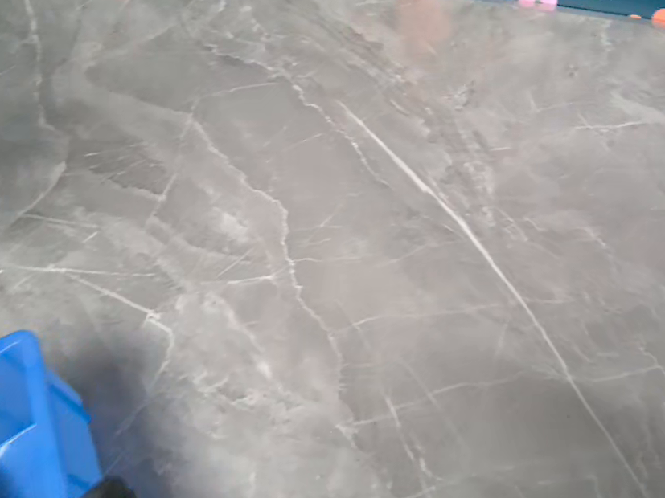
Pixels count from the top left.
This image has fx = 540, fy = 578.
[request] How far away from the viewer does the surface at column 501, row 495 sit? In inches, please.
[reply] 10.3
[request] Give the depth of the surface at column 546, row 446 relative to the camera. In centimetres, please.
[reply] 27.0
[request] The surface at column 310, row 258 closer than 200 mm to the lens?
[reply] no
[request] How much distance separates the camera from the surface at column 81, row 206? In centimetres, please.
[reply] 43.5
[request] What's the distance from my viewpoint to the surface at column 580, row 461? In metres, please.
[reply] 0.263
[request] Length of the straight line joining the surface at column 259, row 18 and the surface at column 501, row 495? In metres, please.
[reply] 0.469
